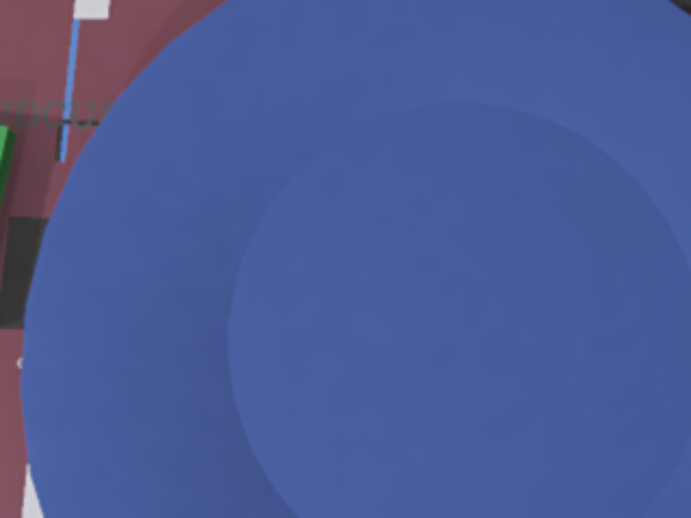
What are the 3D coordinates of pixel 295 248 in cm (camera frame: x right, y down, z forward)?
(-1.5, -0.4, 26.1)

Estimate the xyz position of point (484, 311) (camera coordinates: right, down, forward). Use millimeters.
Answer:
(42, 16, 259)

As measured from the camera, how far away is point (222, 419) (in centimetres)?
25.1

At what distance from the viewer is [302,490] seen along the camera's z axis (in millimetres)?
250

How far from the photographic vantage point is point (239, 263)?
26.0 cm

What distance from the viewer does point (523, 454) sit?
252 mm

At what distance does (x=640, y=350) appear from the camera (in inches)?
10.15

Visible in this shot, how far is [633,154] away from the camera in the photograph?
26.7 cm

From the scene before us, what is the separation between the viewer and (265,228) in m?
0.262

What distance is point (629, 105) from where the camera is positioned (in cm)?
26.6
